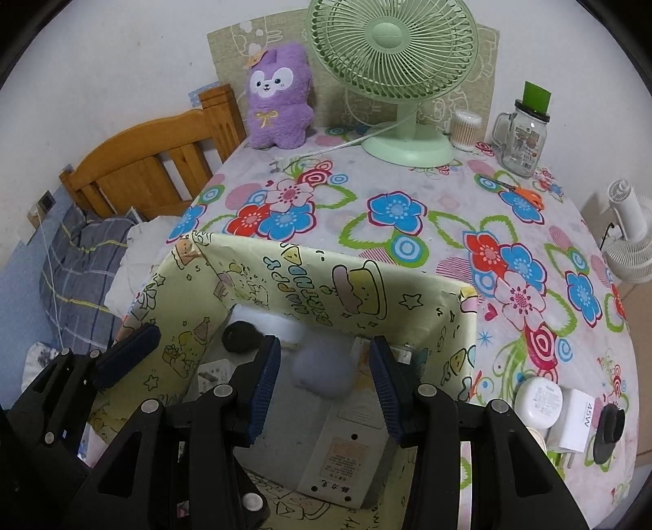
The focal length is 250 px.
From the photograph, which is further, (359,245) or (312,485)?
(359,245)

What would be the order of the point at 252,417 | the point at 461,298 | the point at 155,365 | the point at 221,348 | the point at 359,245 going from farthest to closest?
the point at 359,245 → the point at 221,348 → the point at 155,365 → the point at 461,298 → the point at 252,417

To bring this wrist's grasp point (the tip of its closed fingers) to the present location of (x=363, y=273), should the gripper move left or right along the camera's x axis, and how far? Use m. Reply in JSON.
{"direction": "right", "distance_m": 0.020}

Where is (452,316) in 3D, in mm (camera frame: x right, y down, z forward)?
(70, 20, 123)

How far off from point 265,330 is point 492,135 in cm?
53.8

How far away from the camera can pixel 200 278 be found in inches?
7.00

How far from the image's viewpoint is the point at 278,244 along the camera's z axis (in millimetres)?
145

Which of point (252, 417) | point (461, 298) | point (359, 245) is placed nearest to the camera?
point (252, 417)

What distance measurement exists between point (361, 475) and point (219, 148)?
25.31 inches

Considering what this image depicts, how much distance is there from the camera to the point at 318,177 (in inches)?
14.08

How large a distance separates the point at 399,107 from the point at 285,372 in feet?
1.377

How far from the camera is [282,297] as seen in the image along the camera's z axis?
17.7 cm

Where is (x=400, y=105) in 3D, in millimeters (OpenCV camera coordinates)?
(127, -288, 331)

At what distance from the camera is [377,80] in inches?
9.40

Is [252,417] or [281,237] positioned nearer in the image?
[252,417]

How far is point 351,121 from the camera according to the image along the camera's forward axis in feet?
1.520

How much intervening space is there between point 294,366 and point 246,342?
48 mm

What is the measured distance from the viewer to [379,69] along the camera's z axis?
22.2cm

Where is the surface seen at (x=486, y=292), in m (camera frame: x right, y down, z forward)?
(0.165, 0.013, 0.217)

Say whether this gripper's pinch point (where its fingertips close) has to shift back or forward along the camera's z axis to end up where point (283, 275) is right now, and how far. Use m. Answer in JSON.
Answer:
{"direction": "forward", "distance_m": 0.027}

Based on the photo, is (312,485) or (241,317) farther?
(241,317)

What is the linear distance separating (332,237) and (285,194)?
11.4 centimetres

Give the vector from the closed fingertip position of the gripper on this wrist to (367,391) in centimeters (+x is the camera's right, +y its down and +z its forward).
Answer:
(2.8, 3.8, 2.5)

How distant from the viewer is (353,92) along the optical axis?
409 mm

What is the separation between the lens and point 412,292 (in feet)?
0.424

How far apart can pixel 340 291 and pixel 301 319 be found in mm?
56

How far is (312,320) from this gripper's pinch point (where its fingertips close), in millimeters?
60
